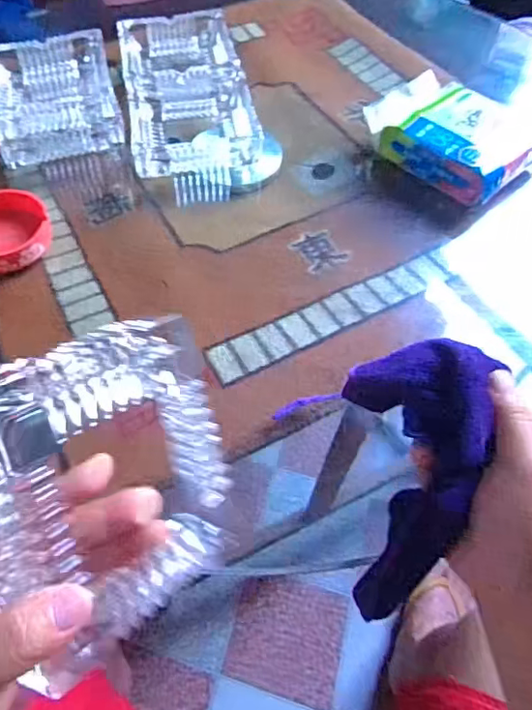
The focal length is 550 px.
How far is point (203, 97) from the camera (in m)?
0.69
